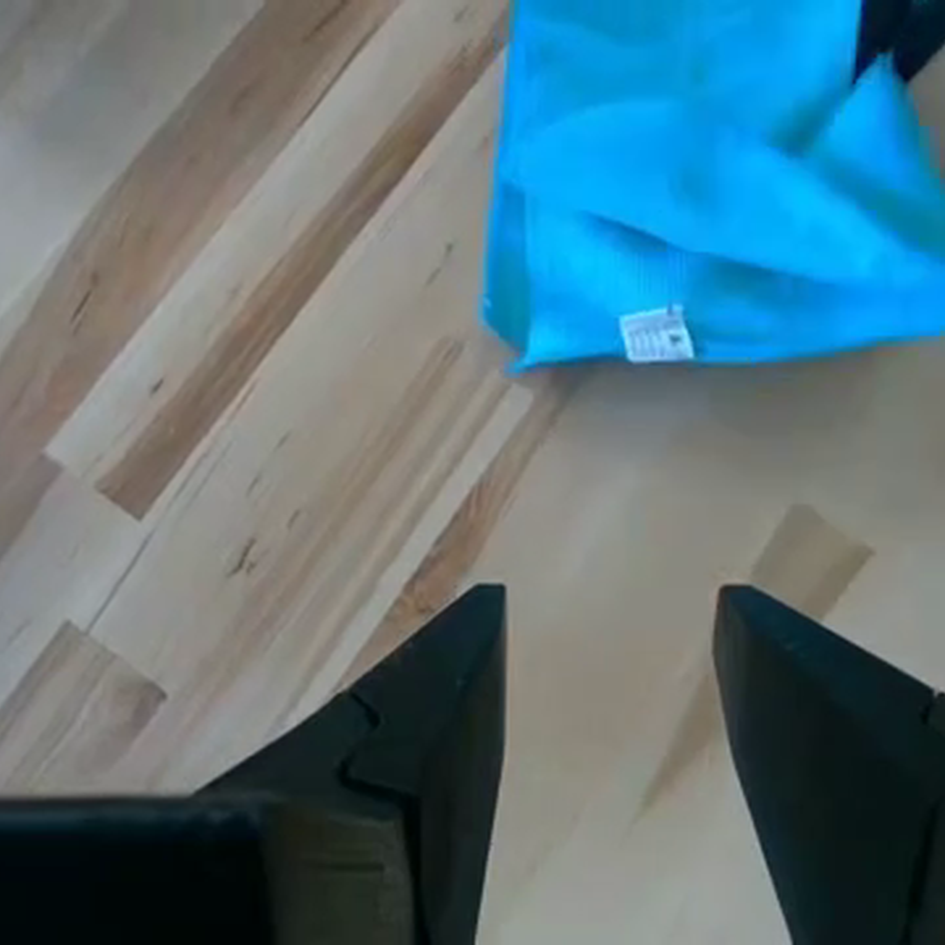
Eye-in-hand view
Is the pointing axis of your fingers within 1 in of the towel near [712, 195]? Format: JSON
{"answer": false}

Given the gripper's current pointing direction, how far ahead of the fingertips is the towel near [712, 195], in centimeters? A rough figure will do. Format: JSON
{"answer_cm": 17}

